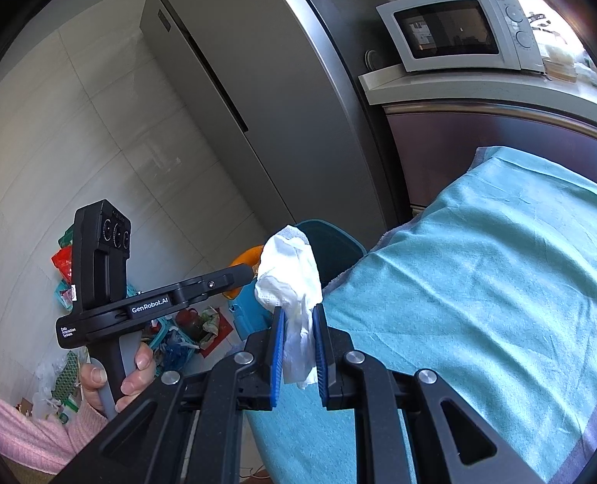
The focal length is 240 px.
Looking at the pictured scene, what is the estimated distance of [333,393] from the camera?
0.06m

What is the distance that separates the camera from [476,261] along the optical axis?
0.15 m

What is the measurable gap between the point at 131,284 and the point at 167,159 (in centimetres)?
68.9

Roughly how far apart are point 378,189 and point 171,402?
0.67 meters

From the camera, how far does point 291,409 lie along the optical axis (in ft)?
0.43

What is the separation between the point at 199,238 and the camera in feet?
4.05

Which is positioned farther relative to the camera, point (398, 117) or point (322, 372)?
point (398, 117)

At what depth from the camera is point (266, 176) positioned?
3.199ft

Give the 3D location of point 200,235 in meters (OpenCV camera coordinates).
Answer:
(-0.543, -0.043, 1.234)

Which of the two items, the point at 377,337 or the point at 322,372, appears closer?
the point at 322,372

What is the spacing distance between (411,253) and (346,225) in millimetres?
651

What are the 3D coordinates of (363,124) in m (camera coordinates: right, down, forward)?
(0.166, -0.303, 0.537)

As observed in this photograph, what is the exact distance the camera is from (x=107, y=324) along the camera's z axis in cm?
10.1

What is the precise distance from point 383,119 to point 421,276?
56.4 cm

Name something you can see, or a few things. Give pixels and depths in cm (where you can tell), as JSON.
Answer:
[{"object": "bin", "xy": [333, 247], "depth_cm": 35.6}, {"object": "teal cloth-covered table", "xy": [467, 297], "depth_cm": 13.4}, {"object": "pink sleeve", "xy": [51, 431]}, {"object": "crumpled white tissue", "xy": [290, 269], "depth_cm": 13.2}]

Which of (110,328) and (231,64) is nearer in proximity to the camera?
(110,328)

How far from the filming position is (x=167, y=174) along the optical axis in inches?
41.45

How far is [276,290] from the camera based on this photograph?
0.12 m
